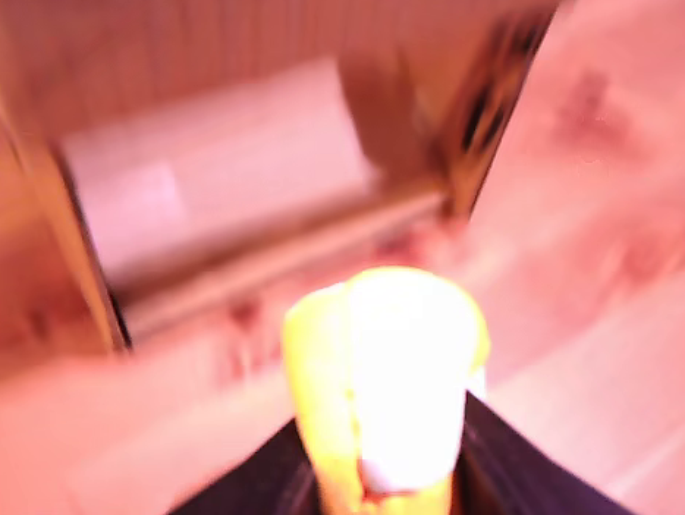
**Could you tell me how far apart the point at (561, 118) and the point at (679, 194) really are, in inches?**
3.9 in

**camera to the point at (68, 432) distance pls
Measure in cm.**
I'd say 28.4 cm.

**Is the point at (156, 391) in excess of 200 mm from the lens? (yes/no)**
Yes

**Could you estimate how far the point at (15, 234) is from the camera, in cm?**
It's about 35.2 cm away.

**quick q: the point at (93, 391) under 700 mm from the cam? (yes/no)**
Yes

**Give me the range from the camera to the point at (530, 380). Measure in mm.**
The point at (530, 380) sits about 325 mm away.

